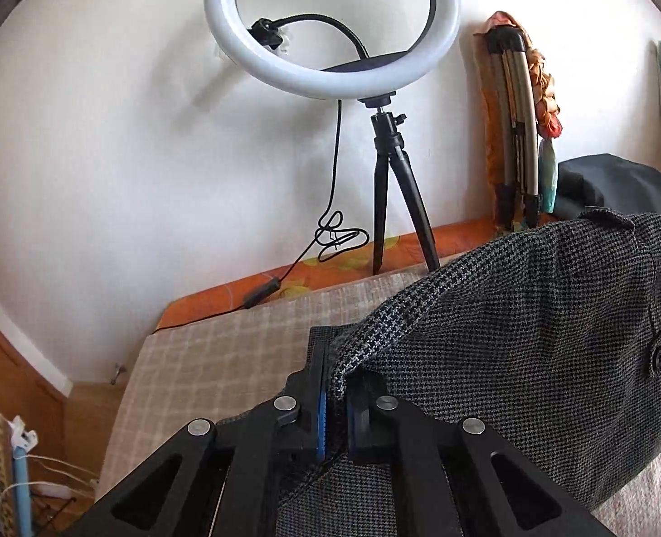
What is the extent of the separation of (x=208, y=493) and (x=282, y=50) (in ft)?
1.261

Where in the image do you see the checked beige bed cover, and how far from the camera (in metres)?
(214, 365), 0.331 metres

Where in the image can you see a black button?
[659, 358]

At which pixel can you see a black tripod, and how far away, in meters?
(386, 166), 0.290 meters

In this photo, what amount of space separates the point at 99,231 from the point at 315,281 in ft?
1.462

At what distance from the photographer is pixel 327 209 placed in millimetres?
406

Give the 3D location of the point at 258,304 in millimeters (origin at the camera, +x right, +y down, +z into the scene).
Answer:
(-108, 53, 405)

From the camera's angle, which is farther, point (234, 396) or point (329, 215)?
point (329, 215)

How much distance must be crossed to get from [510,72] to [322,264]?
15.59 inches

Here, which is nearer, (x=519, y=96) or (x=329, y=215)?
(x=519, y=96)

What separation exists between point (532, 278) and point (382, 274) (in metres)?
0.266

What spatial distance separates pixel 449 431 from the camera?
0.060 meters

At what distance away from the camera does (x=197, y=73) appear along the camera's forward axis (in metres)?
0.273

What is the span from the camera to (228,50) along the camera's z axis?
0.182m

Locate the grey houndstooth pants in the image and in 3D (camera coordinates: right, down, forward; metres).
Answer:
[522, 338], at (0.086, 0.031, 0.101)

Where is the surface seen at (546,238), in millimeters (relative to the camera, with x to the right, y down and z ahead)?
(94, -14, 95)

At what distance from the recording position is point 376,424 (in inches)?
2.61

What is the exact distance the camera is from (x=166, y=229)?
416mm

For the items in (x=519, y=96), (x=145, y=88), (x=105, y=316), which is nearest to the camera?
(x=519, y=96)

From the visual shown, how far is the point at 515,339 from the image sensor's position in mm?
102

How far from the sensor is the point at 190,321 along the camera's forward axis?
435 millimetres
